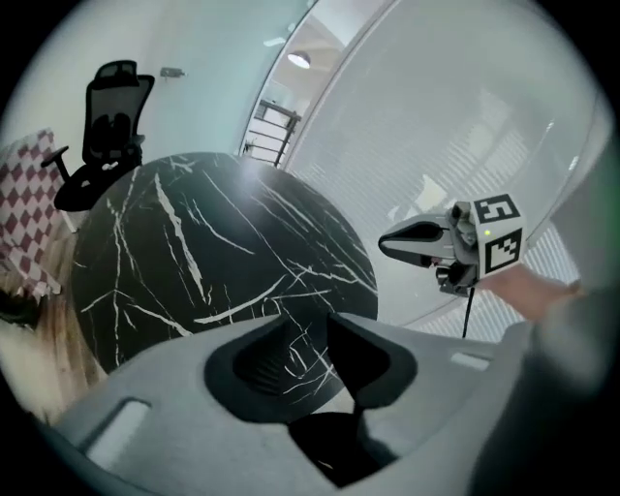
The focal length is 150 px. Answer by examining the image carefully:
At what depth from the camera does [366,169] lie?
1.903 ft

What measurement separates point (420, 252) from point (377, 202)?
483 millimetres

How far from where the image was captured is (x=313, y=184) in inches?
30.86

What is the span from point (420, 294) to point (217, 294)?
68.8 centimetres

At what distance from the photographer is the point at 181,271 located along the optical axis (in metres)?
0.195

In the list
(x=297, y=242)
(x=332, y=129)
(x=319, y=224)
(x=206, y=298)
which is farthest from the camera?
(x=332, y=129)

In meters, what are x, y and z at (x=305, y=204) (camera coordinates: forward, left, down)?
(0.535, 0.017, -0.150)

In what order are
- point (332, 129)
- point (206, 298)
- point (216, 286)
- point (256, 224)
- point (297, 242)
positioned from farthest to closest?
point (332, 129)
point (297, 242)
point (256, 224)
point (216, 286)
point (206, 298)

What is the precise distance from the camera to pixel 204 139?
3.490 feet

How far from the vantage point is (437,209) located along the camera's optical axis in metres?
0.434

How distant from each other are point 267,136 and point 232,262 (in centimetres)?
210.9

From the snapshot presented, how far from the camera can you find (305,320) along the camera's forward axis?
25.6 centimetres

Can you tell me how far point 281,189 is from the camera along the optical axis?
0.523 m

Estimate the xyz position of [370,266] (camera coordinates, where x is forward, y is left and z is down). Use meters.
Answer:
(0.489, -0.211, 0.077)

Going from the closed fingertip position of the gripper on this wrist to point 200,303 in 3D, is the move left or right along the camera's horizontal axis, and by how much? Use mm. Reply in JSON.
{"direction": "left", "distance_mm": 177}

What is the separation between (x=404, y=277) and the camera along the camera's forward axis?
54.4 cm

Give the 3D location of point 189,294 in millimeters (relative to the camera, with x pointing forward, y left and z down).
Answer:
(183, 187, 78)

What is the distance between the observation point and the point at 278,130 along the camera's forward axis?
1750 mm

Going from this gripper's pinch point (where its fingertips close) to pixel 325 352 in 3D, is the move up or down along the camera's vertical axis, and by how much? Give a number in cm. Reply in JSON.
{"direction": "down", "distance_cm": 14.2}

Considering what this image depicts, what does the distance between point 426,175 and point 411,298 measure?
1.642ft

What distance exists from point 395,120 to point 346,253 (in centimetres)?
58.6

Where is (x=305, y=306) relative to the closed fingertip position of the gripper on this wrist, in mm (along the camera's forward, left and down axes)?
(166, 17, 69)

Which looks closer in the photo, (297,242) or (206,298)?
(206,298)

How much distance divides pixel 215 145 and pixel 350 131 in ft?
4.630

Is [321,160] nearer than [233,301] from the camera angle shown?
No

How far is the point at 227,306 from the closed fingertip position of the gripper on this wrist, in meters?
0.175
